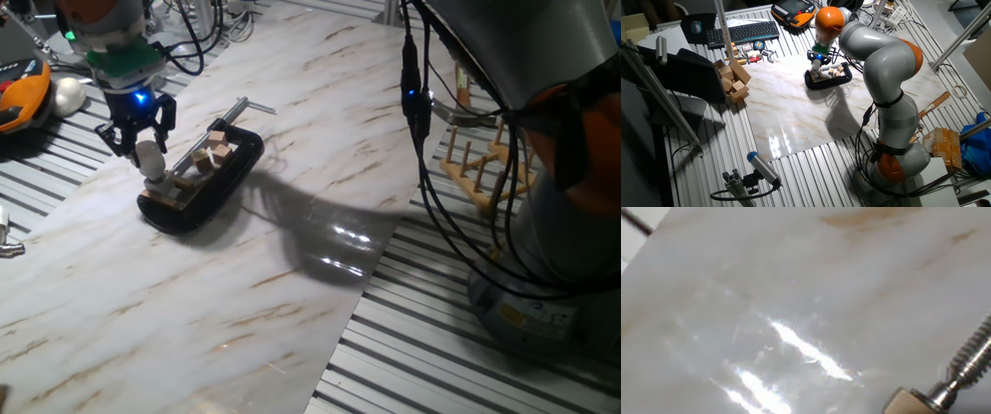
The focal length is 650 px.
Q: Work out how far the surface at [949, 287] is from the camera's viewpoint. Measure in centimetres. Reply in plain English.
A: Close to 30.9 cm.
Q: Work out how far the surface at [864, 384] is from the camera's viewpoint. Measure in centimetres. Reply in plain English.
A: Close to 30.6 cm.
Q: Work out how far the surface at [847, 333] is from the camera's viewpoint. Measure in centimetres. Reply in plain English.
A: Close to 31.0 cm.
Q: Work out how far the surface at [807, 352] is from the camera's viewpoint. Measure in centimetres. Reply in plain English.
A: Close to 31.0 cm.
